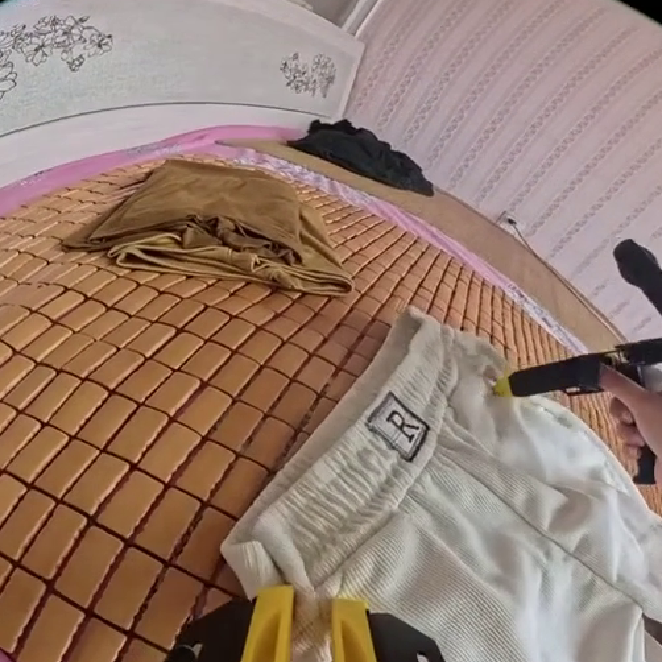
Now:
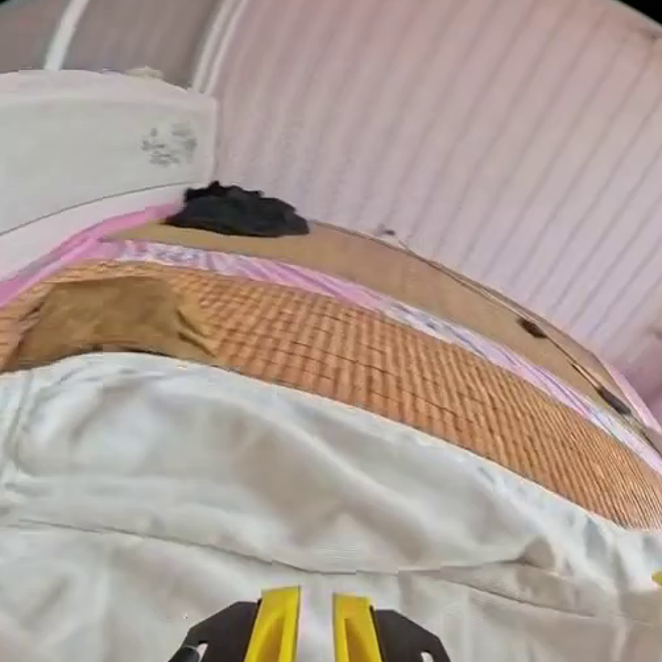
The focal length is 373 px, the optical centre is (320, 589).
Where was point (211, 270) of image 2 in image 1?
[335, 196]
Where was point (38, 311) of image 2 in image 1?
[144, 182]
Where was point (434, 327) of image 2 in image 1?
[548, 323]
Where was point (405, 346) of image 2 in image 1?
[524, 330]
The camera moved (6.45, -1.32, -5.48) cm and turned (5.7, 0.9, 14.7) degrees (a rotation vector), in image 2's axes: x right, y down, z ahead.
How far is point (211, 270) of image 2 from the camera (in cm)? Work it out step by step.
Same point in image 1: (335, 196)
Lens distortion: too large to triangulate
Depth ≈ 57.7 cm
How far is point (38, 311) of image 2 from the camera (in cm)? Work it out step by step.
Same point in image 1: (144, 182)
Lens distortion: too large to triangulate
Depth ≈ 34.5 cm
